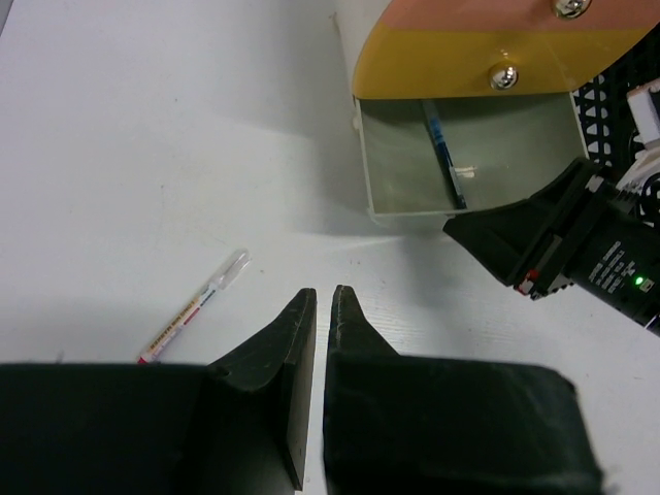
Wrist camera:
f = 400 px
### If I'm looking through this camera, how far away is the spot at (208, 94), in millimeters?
Approximately 407 mm.

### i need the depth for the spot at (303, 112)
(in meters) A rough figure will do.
About 0.42 m from the camera.

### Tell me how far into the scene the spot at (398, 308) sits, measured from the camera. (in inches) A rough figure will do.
Depth: 15 in.

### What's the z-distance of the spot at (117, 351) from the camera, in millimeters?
343 mm.

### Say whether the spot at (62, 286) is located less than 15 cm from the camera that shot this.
no

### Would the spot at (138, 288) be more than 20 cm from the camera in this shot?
yes

